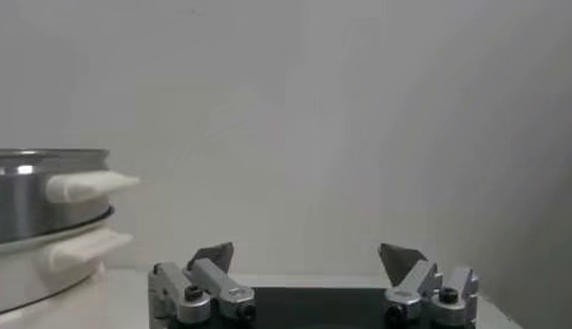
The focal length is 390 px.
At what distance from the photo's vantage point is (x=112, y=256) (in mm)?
705

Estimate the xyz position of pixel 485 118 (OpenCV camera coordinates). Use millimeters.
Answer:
(352, -82, 670)

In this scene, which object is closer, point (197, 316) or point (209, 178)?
point (197, 316)

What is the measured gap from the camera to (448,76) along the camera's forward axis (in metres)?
0.67

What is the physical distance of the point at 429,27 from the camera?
664 mm

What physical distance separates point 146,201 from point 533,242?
700 millimetres

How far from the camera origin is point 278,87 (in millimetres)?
676

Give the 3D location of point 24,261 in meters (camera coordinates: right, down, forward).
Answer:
(-0.221, 0.082, 0.325)

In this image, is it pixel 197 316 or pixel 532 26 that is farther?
pixel 532 26

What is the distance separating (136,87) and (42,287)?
428 millimetres

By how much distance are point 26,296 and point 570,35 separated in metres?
0.86

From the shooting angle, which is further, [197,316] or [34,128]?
[34,128]

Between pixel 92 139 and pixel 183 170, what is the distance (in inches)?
7.02

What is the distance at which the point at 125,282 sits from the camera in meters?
0.64

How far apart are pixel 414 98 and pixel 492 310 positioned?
0.35 meters

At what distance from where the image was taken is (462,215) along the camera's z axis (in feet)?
2.23

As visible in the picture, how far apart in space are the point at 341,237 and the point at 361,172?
12.3 centimetres

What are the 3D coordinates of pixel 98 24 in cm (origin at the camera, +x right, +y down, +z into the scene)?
(-33.7, -25.2, 68.7)

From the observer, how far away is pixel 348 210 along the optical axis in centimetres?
68.5

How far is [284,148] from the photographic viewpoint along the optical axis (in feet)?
2.24

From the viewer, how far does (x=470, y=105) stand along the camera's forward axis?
66.9 centimetres
